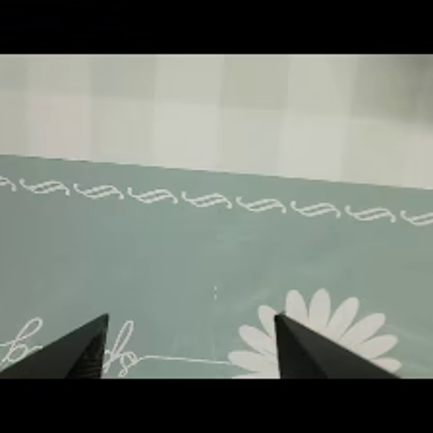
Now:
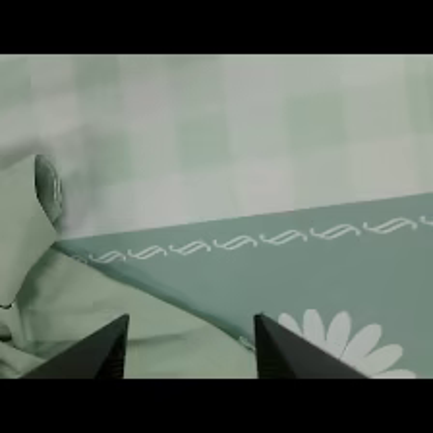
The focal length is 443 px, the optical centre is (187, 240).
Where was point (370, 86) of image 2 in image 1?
out of view
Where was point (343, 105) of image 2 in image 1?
out of view
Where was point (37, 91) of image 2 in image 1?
out of view
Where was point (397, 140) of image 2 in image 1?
out of view
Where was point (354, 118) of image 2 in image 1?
out of view
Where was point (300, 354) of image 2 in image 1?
on the gripper
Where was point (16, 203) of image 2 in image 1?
out of view
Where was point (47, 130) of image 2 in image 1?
out of view
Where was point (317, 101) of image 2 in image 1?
out of view
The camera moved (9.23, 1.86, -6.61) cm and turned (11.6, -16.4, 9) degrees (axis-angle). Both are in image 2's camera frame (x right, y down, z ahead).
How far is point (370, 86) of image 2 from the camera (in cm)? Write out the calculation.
In image 1: out of view, so can't triangulate
Depth by eye ≈ 29.8 cm
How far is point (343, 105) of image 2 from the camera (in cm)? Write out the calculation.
In image 1: out of view, so can't triangulate
Depth by eye ≈ 30.3 cm
